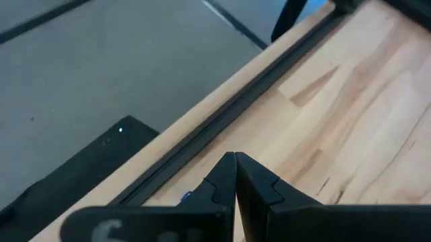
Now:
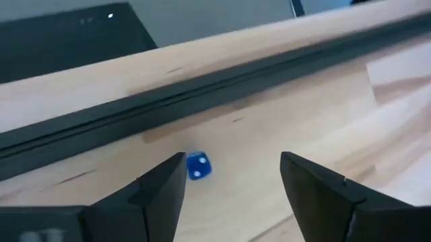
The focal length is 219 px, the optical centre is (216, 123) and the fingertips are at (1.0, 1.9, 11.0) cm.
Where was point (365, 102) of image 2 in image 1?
[290, 110]
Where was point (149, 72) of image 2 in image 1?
[145, 161]
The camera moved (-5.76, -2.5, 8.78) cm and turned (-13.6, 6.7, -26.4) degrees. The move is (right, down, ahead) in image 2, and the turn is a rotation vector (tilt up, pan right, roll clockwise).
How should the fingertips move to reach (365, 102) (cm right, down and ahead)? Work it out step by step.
Same point in image 1: (290, 110)
Lens distortion: small
With the camera's turn undone = (290, 110) rotated by (13.6, -6.7, 26.4) degrees = (274, 88)
Parallax in x = 274 - 365 = -91 px
Pixels from centre = 274 - 216 = 58 px
Depth = (focal length · move right - pixels from centre · move ahead) / parallax = (219 · (-5.76) - 58 · 8.78) / (-91) = (-1261.44 - 509.24) / (-91) = -1770.68 / (-91) = 19.5 cm
Right of the camera = (x - centre x) · depth / focal length = (365 - 216) · 19.5 / 219 = 13.3 cm
Down from the camera = (y - centre y) · depth / focal length = (102 - 123) · 19.5 / 219 = -1.9 cm
From the fingertips = (right, down, depth) - fingertips = (13.3, -1.9, 19.5) - (1.0, 1.9, 11.0) = (12.3, -3.8, 8.5) cm
Between the fingers? no
